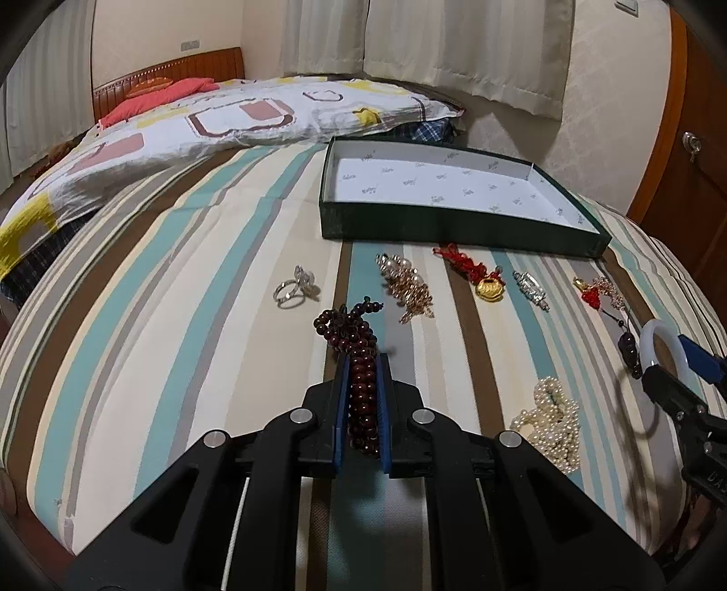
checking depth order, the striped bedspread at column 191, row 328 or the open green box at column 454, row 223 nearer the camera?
Measured from the camera, the closer of the striped bedspread at column 191, row 328 and the open green box at column 454, row 223 is the striped bedspread.
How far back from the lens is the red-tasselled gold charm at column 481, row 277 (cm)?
The distance between the lens and the red-tasselled gold charm at column 481, row 277 is 19.5 centimeters.
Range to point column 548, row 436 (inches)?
Point column 548, row 436 sits 4.2 inches from the camera.
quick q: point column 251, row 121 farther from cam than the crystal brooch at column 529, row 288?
Yes
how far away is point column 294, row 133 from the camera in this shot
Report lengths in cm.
Measured from the camera, point column 294, row 133 is 54.9 centimeters away.
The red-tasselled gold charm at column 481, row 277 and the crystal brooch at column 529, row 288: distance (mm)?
The straight-line distance between the red-tasselled gold charm at column 481, row 277 and the crystal brooch at column 529, row 288 is 46 millimeters.
